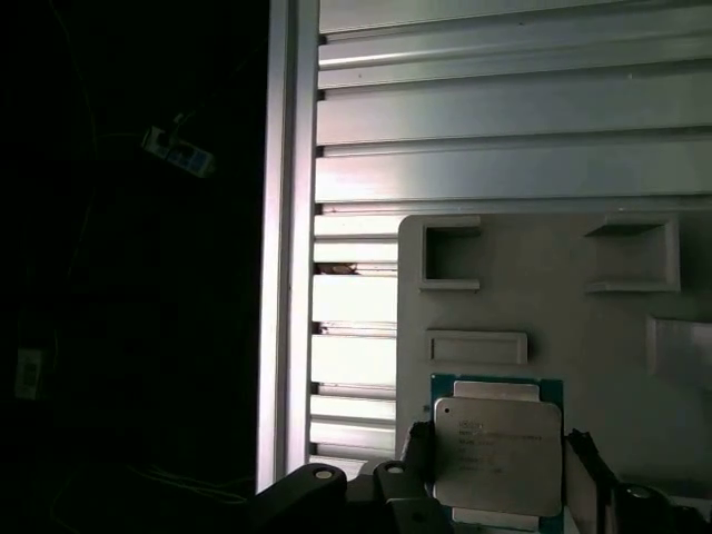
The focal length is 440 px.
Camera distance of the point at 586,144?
Approximately 259mm.
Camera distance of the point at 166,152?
Approximately 1162mm.
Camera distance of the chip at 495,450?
Approximately 158mm.
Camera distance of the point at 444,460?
Approximately 162mm.
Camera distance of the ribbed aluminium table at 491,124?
Approximately 272mm.
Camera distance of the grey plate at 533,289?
Approximately 252mm.
